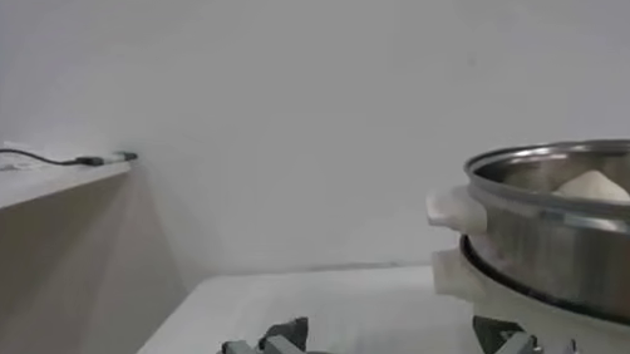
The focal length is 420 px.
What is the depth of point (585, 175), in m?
0.411
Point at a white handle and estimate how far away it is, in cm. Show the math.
Position in the image: (457, 212)
Edge pixels: (427, 210), (485, 210)
Size in the image = 485 - 427 = 58 px
Physical size ≈ 4.6 cm
Distance from the camera = focal length * physical size / size in the image = 420 * 4.6 / 58 = 33.3 cm
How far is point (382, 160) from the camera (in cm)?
68.6
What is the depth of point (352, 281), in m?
0.689
